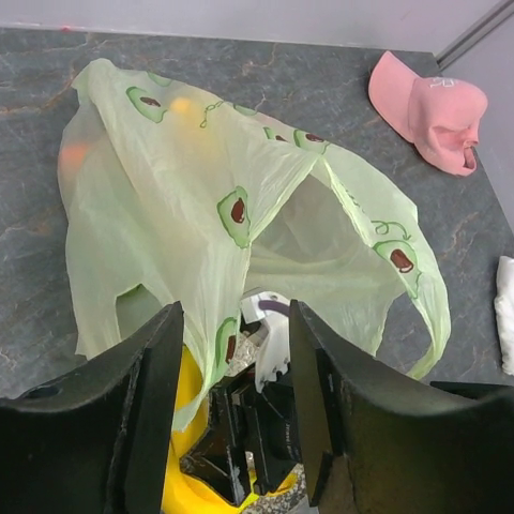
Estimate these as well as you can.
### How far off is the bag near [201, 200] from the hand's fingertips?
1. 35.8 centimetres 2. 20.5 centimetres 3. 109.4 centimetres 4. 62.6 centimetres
2. 20.5 centimetres

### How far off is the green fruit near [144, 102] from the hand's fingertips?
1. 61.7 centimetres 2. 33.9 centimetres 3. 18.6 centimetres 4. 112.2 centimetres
2. 33.9 centimetres

